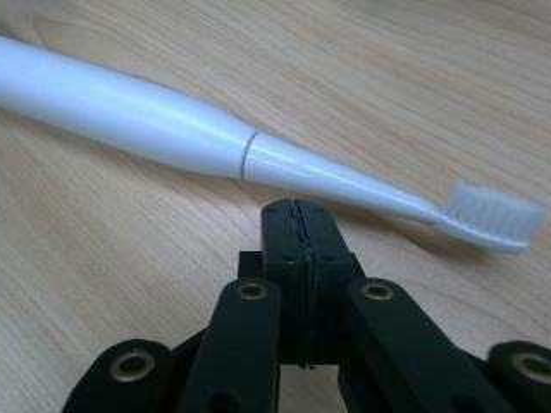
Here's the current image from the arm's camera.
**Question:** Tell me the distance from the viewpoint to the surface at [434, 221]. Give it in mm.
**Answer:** 110 mm.

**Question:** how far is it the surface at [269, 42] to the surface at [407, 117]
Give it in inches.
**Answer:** 2.4 in.

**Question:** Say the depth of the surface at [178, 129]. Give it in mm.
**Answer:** 114 mm.

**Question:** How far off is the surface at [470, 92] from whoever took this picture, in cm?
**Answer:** 13.4 cm.

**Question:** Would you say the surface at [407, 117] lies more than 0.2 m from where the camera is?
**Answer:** Nope.

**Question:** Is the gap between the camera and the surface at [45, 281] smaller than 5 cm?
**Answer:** Nope.

